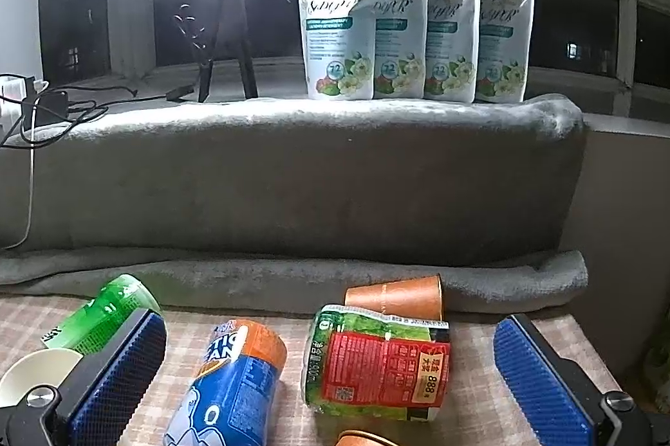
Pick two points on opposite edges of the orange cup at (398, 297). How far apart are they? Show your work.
True span: about 8.3 cm
Opposite edges: (345, 297), (441, 297)
Span in the image = 441 - 345 = 96 px
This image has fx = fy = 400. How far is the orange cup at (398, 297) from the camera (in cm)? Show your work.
Distance = focal length * true span / span in the image = 400 * 8.3 / 96 = 34.6 cm
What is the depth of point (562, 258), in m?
0.377
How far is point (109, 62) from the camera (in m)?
1.000
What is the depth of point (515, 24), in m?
0.424
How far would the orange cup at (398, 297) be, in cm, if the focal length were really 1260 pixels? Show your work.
Distance = focal length * true span / span in the image = 1260 * 8.3 / 96 = 108.9 cm
